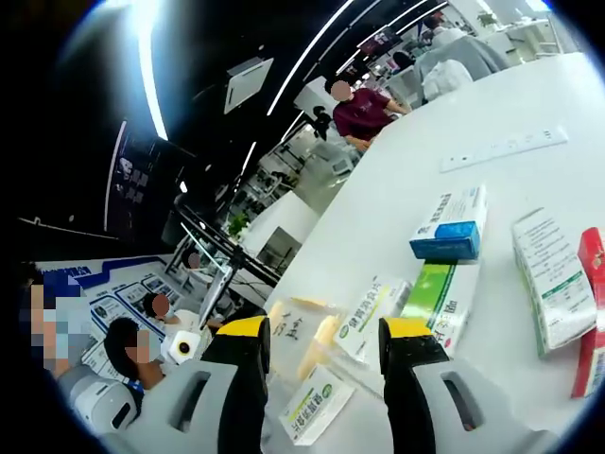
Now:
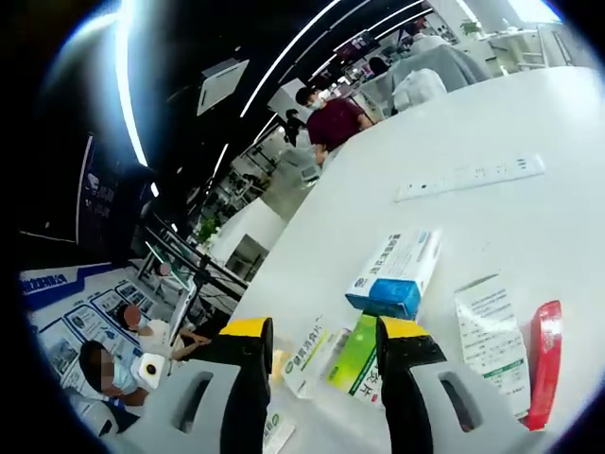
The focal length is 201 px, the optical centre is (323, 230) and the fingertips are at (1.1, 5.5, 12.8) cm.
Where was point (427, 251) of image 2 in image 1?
[480, 200]
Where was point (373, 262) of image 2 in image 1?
[431, 215]
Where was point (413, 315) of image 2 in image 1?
[476, 254]
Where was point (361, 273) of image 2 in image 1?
[421, 224]
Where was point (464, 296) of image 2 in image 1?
[521, 226]
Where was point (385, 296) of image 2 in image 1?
[451, 235]
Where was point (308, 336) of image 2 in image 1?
[366, 296]
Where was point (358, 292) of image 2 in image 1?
[423, 237]
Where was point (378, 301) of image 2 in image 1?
[444, 241]
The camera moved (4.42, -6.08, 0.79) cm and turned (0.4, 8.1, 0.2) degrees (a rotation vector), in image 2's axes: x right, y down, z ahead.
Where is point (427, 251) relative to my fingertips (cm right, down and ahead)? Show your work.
Same point in image 1: (480, 200)
Lens distortion: too large to triangulate
Estimated depth ≈ 20.9 cm
Right of the camera ≈ 12.0 cm
Down from the camera ≈ 2.4 cm
From the fingertips = (right, down, depth) − fingertips = (12.0, 2.4, 20.9) − (1.1, 5.5, 12.8) = (10.9, -3.1, 8.1) cm
Would closing now pinch that exact spot? no
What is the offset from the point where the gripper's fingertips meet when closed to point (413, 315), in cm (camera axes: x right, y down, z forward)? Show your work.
Same point in image 1: (476, 254)
Lens distortion: too large to triangulate
Estimated depth ≈ 17.9 cm
Right of the camera ≈ 9.3 cm
Down from the camera ≈ 8.8 cm
From the fingertips = (right, down, depth) − fingertips = (9.3, 8.8, 17.9) − (1.1, 5.5, 12.8) = (8.2, 3.3, 5.1) cm
Would closing now pinch that exact spot? no
